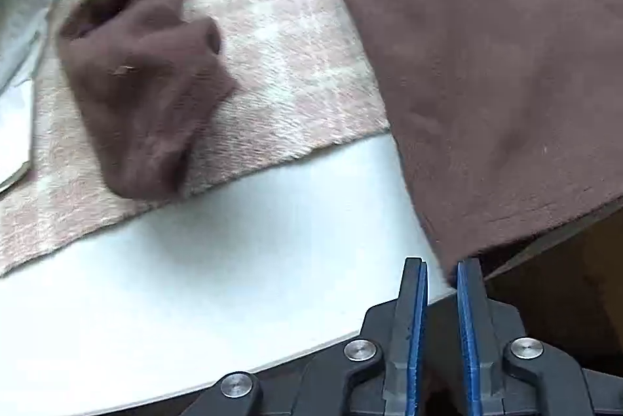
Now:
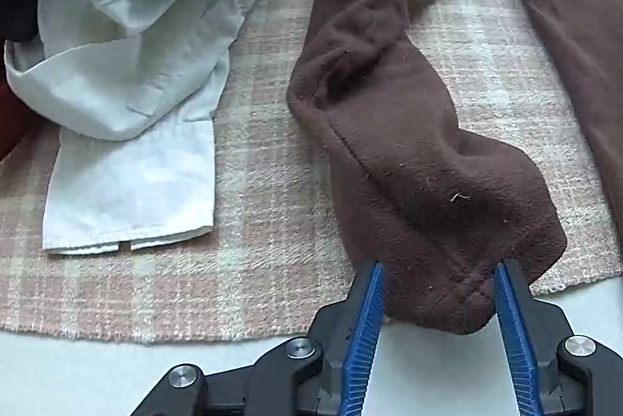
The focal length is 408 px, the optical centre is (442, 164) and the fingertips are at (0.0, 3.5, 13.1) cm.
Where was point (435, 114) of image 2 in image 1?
[139, 12]
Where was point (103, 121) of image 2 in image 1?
out of view
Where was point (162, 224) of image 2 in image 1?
out of view
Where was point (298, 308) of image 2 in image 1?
[85, 212]
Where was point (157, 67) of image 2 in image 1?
out of view
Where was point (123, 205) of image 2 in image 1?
out of view
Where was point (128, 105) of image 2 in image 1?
out of view
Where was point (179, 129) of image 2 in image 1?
[10, 95]
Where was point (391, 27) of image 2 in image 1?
out of view
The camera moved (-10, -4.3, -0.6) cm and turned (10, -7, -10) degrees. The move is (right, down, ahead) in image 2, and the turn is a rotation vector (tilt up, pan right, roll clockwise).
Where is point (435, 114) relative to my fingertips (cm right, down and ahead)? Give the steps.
In image 1: (139, 12)
Lens distortion: too large to triangulate
Depth ≈ 15.4 cm
Right of the camera = (x − centre x) × depth ÷ focal length = (435 − 442) × 15.4 ÷ 408 = -0.3 cm
Down from the camera = (y − centre y) × depth ÷ focal length = (114 − 164) × 15.4 ÷ 408 = -1.9 cm
From the fingertips = (right, down, depth) − fingertips = (-0.3, -1.9, 15.4) − (0.0, 3.5, 13.1) = (-0.3, -5.4, 2.3) cm
Would closing now pinch that exact spot? no
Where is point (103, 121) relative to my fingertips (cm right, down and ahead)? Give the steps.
In image 1: out of view, so can't triangulate
Depth ≈ 15.3 cm
Right of the camera ≈ -17.3 cm
Down from the camera ≈ -2.2 cm
From the fingertips = (right, down, depth) − fingertips = (-17.3, -2.2, 15.3) − (0.0, 3.5, 13.1) = (-17.3, -5.7, 2.2) cm
Would closing now pinch that exact spot? no
